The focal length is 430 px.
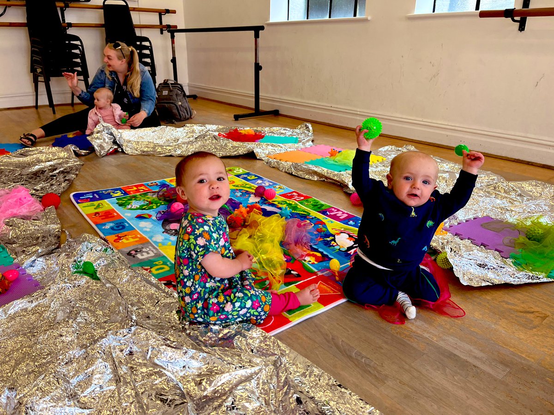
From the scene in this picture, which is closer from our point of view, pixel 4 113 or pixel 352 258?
pixel 352 258

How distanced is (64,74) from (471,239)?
2984 mm

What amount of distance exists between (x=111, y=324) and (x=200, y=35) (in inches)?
216

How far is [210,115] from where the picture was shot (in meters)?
4.82

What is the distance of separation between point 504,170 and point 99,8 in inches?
194

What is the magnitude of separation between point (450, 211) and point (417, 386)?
22.6 inches

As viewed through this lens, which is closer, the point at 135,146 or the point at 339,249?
the point at 339,249

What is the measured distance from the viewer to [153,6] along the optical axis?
581 centimetres

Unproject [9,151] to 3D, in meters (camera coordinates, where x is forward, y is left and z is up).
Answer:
(3.08, 1.92, 0.41)

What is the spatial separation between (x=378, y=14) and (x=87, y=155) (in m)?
2.69

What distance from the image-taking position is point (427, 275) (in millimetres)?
1453

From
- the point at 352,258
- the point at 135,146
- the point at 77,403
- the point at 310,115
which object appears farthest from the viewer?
the point at 310,115

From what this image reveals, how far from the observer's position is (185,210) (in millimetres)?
2059

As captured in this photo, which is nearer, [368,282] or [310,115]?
[368,282]

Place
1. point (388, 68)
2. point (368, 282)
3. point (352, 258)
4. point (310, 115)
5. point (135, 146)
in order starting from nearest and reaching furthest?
point (368, 282), point (352, 258), point (135, 146), point (388, 68), point (310, 115)

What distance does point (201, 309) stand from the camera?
1.19 meters

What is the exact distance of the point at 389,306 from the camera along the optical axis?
1.40 m

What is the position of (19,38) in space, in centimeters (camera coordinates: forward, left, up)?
(493, 295, 195)

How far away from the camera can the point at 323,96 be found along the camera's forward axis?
4418 mm

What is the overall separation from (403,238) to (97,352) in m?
0.93

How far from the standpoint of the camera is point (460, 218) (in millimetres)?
2049

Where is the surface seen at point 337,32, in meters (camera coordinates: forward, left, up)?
(4.12, -0.58, 1.68)

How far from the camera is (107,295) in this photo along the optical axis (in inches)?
52.8
